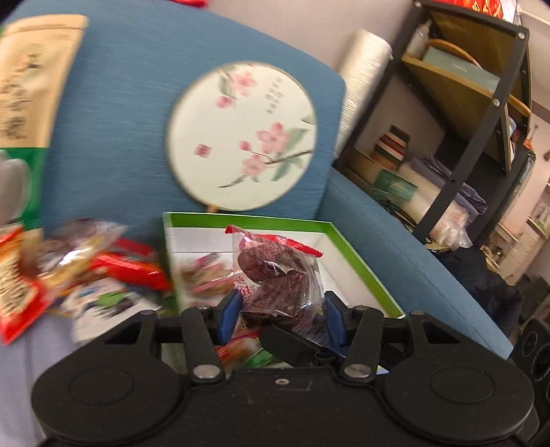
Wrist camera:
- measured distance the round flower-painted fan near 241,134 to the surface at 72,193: 22.3 centimeters
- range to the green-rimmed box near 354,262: 39.5 centimeters
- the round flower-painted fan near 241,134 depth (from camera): 29.9 centimeters
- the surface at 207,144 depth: 28.6 centimeters
